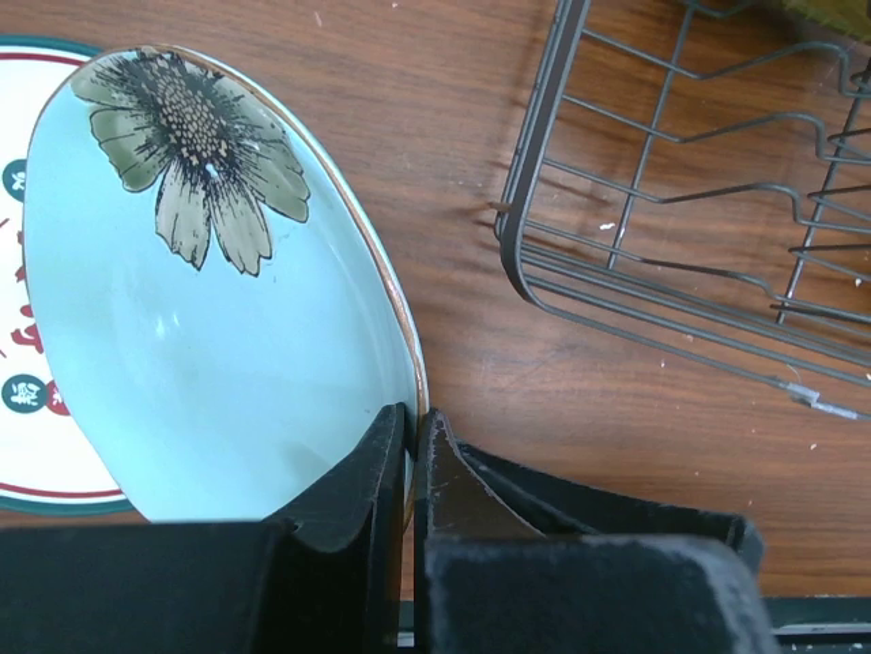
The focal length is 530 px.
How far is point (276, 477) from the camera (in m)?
0.175
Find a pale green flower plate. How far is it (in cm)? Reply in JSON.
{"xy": [222, 314], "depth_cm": 16.4}
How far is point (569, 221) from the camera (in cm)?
27.7
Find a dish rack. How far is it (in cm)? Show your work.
Pixel: (581, 278)
Edges: (668, 352), (765, 54)
Size in the image = sqrt((765 - 668)**2 + (352 - 54)**2) = 313 px
Real size ~ 16.4 cm
Distance from the camera = focal length * real size / size in the image = 530 * 16.4 / 313 = 27.8 cm
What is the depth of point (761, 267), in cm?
30.3
